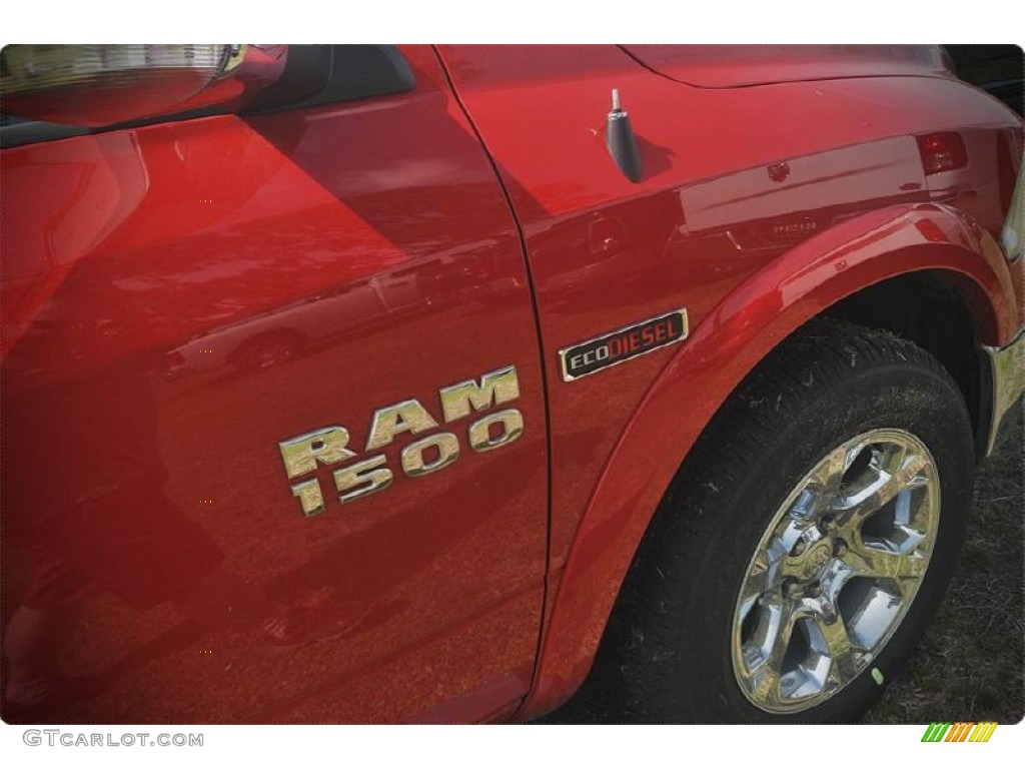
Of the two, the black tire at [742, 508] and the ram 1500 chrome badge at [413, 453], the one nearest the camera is the ram 1500 chrome badge.
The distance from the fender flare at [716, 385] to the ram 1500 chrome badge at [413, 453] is 0.5 metres.
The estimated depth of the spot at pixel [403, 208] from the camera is 1.5 metres.
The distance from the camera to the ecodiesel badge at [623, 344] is 1.7 metres.
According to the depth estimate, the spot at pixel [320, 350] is 1.5 metres from the camera.
